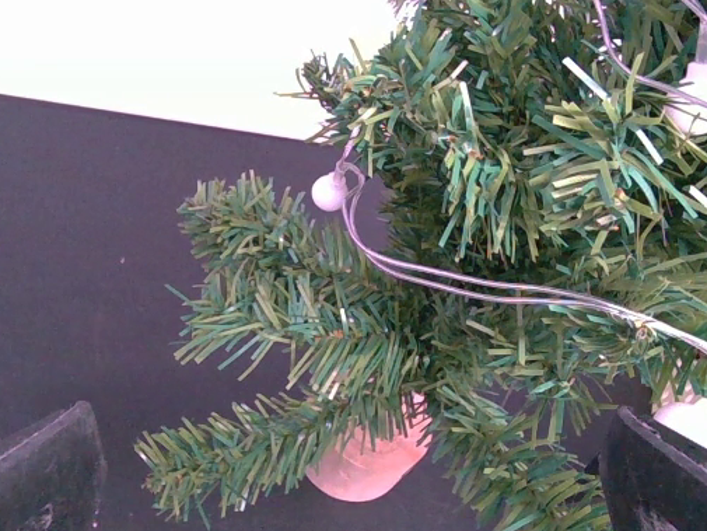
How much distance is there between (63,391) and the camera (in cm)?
34.2

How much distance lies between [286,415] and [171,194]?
0.30 meters

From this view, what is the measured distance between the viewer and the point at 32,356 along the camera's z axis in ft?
1.15

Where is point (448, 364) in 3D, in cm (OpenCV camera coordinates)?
(4.3, 4.4, 24.7)

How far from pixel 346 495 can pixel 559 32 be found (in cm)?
28.9

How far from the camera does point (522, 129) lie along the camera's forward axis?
0.656 feet

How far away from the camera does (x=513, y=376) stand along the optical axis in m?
0.17

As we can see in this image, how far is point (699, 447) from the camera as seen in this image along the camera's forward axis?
0.250 feet

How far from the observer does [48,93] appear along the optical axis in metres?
0.53

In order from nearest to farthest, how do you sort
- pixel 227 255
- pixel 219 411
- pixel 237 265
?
1. pixel 227 255
2. pixel 237 265
3. pixel 219 411

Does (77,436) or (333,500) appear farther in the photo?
(333,500)

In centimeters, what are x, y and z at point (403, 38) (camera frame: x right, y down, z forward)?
(1.8, -8.1, 19.4)

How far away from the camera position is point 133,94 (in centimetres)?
56.0

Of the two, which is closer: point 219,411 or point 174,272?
point 219,411

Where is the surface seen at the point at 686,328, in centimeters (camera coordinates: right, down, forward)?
(8.5, 1.6, 14.0)

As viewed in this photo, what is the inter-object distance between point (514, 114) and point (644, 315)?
10.5 centimetres

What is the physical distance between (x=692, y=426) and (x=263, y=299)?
0.15 metres

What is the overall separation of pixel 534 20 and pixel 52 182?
0.41m

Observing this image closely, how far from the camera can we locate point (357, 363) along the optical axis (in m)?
0.23

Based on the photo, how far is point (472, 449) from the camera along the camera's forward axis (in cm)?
22.0

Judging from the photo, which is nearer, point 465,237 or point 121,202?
point 465,237

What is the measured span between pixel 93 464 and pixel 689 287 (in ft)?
0.46

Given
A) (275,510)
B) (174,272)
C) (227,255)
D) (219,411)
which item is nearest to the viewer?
(227,255)
